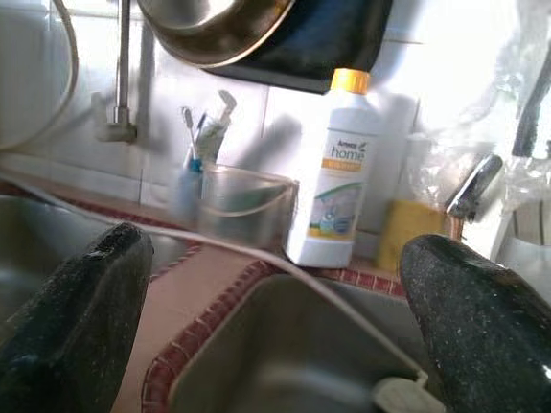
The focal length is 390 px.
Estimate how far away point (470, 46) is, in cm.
44.9
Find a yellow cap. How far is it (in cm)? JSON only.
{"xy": [350, 80], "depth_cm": 42.6}
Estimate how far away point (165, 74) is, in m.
0.575
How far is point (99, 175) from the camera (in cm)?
65.3
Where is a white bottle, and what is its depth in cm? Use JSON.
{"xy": [338, 153], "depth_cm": 42.8}
